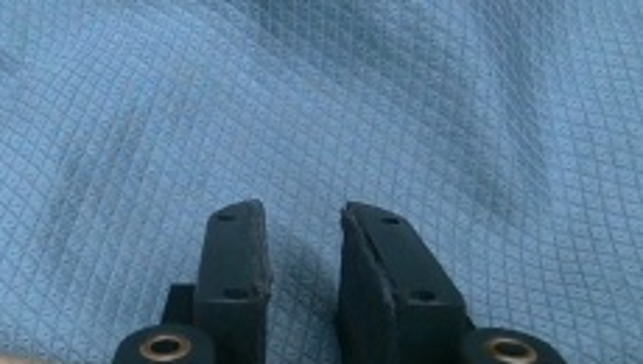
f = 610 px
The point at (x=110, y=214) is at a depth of 11 centimetres.
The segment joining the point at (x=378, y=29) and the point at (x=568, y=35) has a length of 4 centimetres.
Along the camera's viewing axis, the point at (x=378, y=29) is 14 centimetres out.
